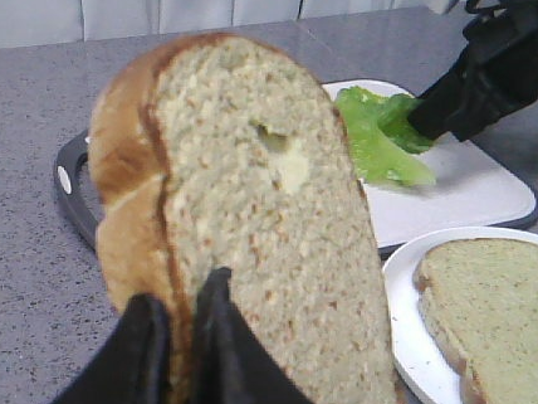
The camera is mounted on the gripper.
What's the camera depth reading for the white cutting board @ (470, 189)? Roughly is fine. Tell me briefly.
Estimated at 0.49 m.
